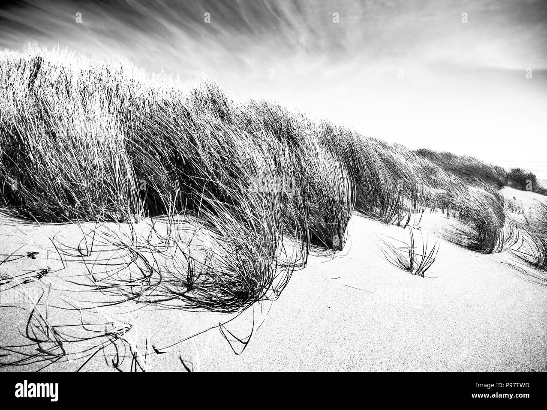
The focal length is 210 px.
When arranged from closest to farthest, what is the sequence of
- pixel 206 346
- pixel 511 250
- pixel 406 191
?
pixel 206 346
pixel 511 250
pixel 406 191

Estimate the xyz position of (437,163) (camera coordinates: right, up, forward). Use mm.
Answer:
(7051, 1787, 9172)

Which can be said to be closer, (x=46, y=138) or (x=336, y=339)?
(x=336, y=339)

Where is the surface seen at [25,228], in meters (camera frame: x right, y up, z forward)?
(-2.06, -0.19, 1.75)

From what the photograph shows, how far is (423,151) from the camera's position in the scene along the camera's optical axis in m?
11.2

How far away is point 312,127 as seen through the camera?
3773 mm

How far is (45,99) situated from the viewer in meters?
2.72

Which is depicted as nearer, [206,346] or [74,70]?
[206,346]

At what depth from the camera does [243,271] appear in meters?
1.25

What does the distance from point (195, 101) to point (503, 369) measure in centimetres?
431

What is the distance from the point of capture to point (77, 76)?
4.39m

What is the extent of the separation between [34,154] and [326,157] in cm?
307

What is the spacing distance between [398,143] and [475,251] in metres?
9.01

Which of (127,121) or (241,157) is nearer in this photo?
(241,157)

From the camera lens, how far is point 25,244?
155 cm

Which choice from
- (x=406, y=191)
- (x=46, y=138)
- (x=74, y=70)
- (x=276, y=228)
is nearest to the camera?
(x=276, y=228)

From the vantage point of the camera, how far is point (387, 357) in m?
1.10

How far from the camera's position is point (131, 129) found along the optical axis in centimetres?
275

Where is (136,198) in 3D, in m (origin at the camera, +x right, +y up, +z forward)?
(-1.33, 0.07, 2.05)

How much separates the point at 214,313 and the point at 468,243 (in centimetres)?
315

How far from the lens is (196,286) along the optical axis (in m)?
1.35

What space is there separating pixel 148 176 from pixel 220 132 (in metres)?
0.85
